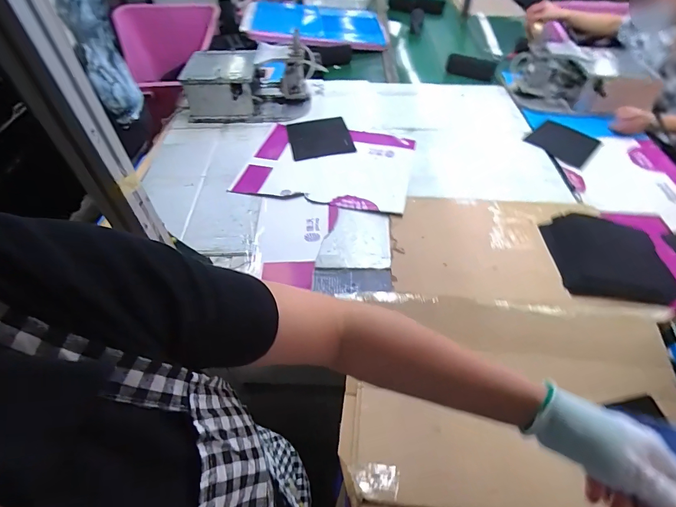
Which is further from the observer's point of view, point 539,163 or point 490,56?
point 490,56

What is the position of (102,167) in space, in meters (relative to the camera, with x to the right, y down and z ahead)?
(-0.251, -0.092, 0.388)

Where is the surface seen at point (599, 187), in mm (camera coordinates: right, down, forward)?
(744, -189, 1034)

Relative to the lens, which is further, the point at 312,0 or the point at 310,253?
the point at 312,0

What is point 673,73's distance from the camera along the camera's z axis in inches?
51.70

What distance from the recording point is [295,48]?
115.8 cm

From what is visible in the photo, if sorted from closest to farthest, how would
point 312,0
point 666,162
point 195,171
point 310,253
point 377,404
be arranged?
point 377,404, point 310,253, point 195,171, point 666,162, point 312,0

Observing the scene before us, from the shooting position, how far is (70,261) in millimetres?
173

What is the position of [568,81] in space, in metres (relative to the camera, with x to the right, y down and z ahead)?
(0.858, -0.639, 1.347)

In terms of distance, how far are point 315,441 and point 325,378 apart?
318mm

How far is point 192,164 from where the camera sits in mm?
1050

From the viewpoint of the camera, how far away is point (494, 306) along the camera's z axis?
714mm

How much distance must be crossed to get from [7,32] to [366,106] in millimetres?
1127

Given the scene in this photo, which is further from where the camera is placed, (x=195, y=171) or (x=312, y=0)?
(x=312, y=0)

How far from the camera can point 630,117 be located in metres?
1.170

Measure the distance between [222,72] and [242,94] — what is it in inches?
3.23

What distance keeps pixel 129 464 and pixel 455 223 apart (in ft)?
2.789

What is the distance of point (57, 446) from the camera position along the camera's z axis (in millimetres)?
152

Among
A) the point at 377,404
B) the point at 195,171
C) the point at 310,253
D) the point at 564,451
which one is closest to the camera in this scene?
the point at 564,451

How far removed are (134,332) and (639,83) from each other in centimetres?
158.6

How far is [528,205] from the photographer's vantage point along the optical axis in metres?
0.955

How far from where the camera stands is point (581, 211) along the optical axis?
94.7cm

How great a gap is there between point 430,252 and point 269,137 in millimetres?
658
